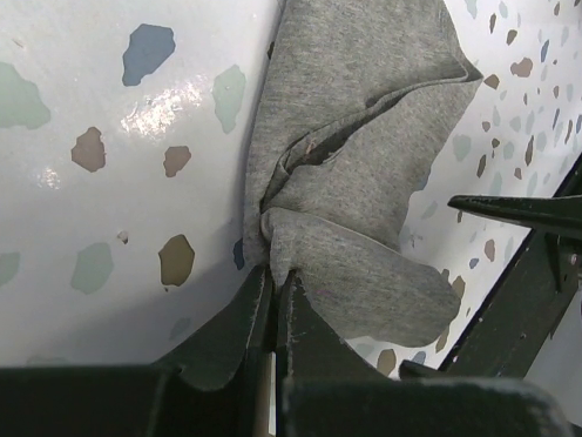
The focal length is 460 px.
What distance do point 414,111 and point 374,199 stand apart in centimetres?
4.0

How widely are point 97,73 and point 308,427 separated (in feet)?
0.358

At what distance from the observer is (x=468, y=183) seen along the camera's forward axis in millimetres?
254

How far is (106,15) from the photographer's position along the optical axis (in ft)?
0.369

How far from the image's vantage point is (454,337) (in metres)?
0.283

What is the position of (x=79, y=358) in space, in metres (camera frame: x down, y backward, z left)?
(0.038, -0.128, 0.058)

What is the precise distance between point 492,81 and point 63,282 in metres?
0.234

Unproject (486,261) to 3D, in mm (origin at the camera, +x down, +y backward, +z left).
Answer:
(28, -292, -126)

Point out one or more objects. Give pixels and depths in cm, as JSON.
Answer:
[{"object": "underwear", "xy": [369, 116], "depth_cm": 17.1}]

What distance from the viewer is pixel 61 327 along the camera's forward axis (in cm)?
12.2

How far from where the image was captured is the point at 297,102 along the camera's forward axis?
148 mm

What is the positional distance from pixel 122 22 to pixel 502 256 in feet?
0.917

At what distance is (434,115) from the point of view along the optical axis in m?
0.192

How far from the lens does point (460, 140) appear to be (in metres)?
0.239

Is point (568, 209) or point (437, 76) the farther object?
point (437, 76)

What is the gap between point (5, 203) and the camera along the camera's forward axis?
0.108 m

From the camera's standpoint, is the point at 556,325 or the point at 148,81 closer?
the point at 148,81

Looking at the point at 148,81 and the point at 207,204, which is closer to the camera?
the point at 148,81
